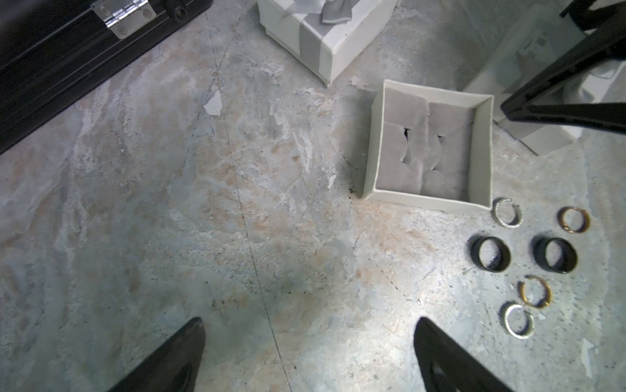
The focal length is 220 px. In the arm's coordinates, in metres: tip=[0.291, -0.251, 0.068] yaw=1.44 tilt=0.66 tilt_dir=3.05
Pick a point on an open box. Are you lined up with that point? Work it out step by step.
Open box: at (426, 202)
Going straight down, the gripper lands at: (312, 293)
Offset right in the picture: about 0.077 m
Offset up in the picture: about 0.058 m
Picture right, in the arm's axes = (cos(yaw), sin(yaw)) = (cos(1.44), sin(1.44)) = (0.130, 0.991)
Picture up, in the arm's axes = (-sin(yaw), cos(yaw)) = (-0.991, 0.130)
Move = offset right * picture right + offset up * picture up = 0.077 * (0.130, 0.991) + 0.058 * (-0.991, 0.130) = (-0.047, 0.084) m
New position = tip + move = (0.291, -0.251) + (-0.047, 0.084) = (0.244, -0.167) m
Length of the move = sqrt((-0.047)^2 + 0.084^2) = 0.096 m
Lined up (within 0.02 m)? 0.096 >= 0.02, so no
